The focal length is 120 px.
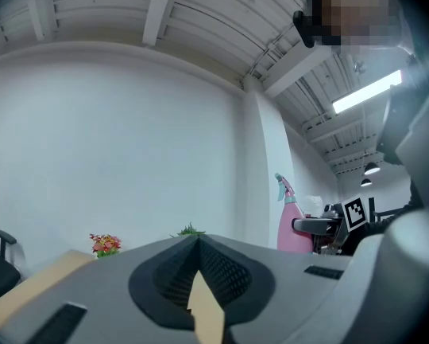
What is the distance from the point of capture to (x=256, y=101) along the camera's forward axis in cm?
180.2

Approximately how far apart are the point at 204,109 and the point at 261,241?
6.080 ft

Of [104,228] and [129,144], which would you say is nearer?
[104,228]

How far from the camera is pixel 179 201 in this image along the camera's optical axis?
1125mm

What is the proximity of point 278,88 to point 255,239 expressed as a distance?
2.53 m

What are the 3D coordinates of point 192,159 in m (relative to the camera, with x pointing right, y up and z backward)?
(-0.241, 0.138, -1.309)

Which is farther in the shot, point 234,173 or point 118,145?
point 234,173

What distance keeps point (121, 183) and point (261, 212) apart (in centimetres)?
152.9

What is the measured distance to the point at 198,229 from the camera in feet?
3.81

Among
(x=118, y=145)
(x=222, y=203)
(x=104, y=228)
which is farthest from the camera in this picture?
(x=222, y=203)

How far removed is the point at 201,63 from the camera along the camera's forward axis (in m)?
1.60

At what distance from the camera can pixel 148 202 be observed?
95.5cm

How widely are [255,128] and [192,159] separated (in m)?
1.10

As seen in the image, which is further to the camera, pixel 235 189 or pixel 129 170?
pixel 235 189

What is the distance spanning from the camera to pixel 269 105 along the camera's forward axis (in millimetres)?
1962

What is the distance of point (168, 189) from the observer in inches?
42.90

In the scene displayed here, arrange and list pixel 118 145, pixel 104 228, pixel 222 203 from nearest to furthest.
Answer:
1. pixel 104 228
2. pixel 118 145
3. pixel 222 203

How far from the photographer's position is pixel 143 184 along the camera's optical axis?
3.177 ft

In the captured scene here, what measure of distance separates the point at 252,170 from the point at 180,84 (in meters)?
1.61

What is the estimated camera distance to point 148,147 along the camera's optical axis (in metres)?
1.07

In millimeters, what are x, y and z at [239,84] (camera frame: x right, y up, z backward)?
(511, 1667, -2022)

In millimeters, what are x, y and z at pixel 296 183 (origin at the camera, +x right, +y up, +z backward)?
(1783, -238, -2367)

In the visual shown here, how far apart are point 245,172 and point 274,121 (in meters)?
1.03
